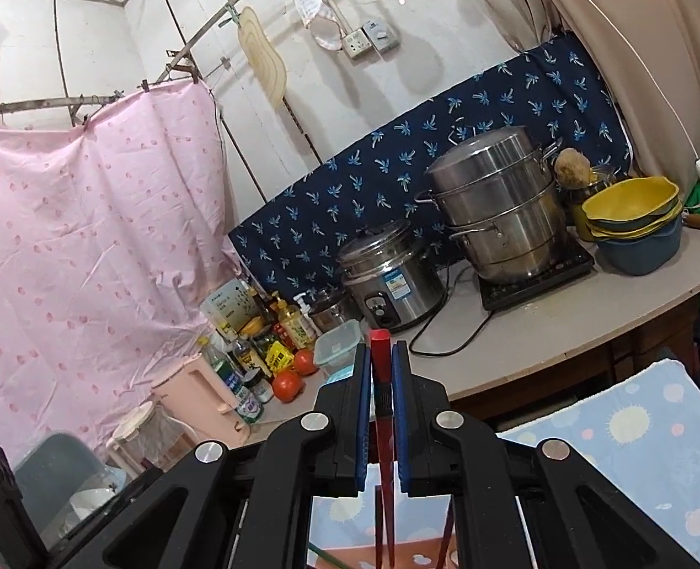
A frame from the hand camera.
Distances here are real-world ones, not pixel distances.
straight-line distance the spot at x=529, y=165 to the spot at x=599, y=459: 573mm.
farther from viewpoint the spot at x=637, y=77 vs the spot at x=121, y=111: The spot at x=121, y=111.
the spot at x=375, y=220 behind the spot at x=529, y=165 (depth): 506mm.
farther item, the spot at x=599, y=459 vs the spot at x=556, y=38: The spot at x=556, y=38.
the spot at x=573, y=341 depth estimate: 504mm.
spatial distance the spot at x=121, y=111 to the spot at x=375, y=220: 1024mm.
